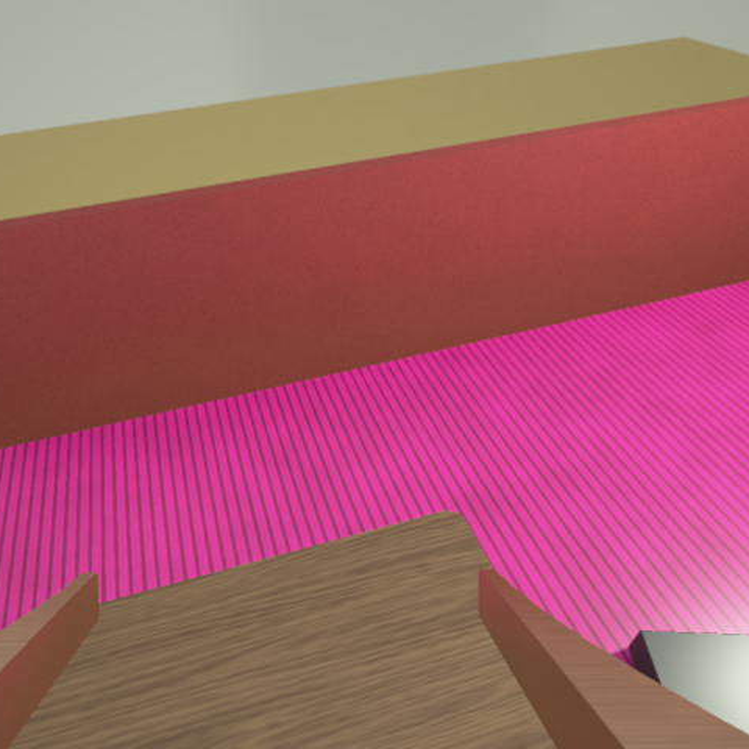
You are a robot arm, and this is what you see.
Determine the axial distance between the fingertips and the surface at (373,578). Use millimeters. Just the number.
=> 337
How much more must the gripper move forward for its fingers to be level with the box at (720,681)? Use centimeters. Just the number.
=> 24.1
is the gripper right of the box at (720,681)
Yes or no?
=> no
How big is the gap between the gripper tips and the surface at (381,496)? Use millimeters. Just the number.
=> 416
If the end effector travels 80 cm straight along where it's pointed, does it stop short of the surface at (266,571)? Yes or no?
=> no
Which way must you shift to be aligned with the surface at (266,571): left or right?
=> left
